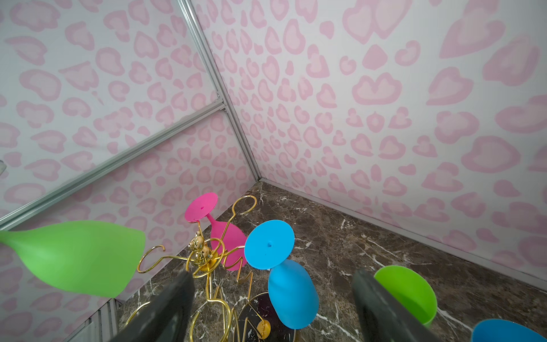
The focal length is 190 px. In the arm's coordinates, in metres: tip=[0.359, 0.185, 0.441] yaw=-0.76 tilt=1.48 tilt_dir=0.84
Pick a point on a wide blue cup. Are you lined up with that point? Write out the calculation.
Wide blue cup: at (493, 330)
Going straight down, the gripper lands: below the picture
Error right in the picture: about 0.211 m
Error up in the picture: about 0.050 m
Picture right, in the arm's axes = (cos(yaw), sin(yaw)) = (cos(-0.76), sin(-0.76)) = (0.725, -0.689)
Picture up, in the arm's axes = (-sin(yaw), cos(yaw)) = (0.689, 0.725)
Move = error right * picture right + error up * picture up = 0.211 * (0.725, -0.689) + 0.050 * (0.689, 0.725) = (0.187, -0.109) m
Goal = tip + move = (0.359, 0.185) + (0.187, -0.109) = (0.546, 0.076) m
Distance to move = sqrt(0.187^2 + (-0.109)^2) = 0.216 m
Lined up (within 0.02 m)? 0.216 >= 0.02, so no
